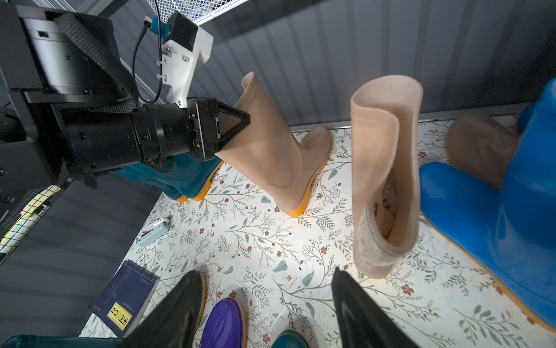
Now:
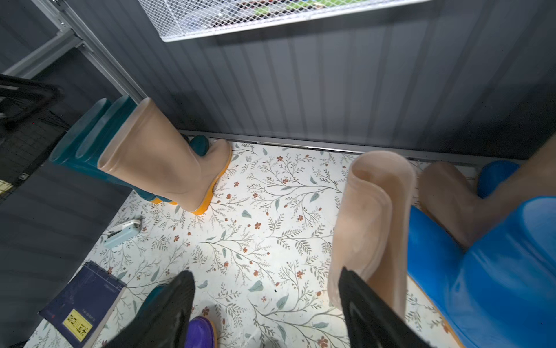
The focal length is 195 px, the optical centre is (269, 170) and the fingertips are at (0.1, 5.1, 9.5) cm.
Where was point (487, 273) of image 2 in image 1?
[526, 187]
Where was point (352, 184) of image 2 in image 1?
[356, 118]
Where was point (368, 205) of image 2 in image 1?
[375, 135]
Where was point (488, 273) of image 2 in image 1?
[527, 187]
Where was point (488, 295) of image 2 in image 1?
[535, 220]
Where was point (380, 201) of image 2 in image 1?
[385, 126]
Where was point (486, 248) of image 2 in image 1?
[524, 166]
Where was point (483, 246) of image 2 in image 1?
[520, 163]
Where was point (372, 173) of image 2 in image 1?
[375, 100]
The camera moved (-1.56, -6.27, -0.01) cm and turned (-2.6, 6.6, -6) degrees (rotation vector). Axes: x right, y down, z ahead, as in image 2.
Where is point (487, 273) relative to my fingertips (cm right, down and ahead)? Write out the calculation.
Same point in image 1: (526, 187)
Lens distortion: small, but non-square pixels can throw off triangulation
Estimated depth ≈ 19.0 cm
Right of the camera ≈ 21.3 cm
Down from the camera ≈ 9.3 cm
From the fingertips = (right, down, depth) − fingertips = (21.3, 9.3, 19.0) − (0.1, 5.1, 9.5) = (21.2, 4.2, 9.5) cm
Is that point where the fingertips would close? no
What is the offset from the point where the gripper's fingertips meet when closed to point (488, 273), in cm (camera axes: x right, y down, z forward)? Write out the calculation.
Same point in image 1: (527, 187)
Lens distortion: small, but non-square pixels can throw off triangulation
Estimated depth ≈ 18.8 cm
Right of the camera ≈ 21.1 cm
Down from the camera ≈ 9.2 cm
From the fingertips = (right, down, depth) − fingertips = (21.1, 9.2, 18.8) − (0.1, 5.1, 9.5) = (21.0, 4.1, 9.3) cm
Is that point where the fingertips would close? no
